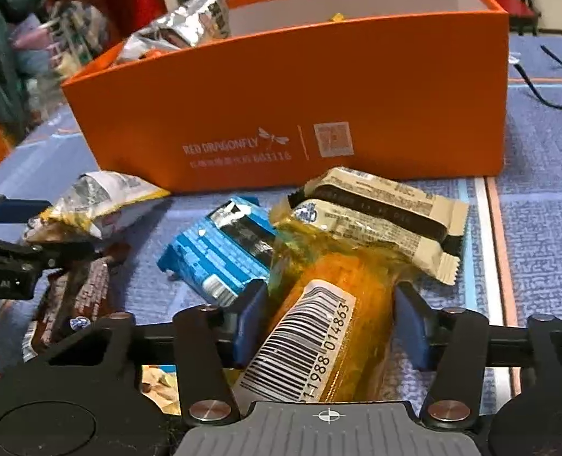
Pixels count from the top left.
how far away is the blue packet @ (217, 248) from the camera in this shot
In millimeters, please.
207 millimeters.

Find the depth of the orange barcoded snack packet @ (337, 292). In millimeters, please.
146 millimeters.

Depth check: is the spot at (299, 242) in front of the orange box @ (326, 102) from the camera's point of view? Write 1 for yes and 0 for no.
1

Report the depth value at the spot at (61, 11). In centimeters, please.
124.7 centimeters.

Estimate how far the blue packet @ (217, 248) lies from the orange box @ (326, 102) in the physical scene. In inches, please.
3.9 inches.

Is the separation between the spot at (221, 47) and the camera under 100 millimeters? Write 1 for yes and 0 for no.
0

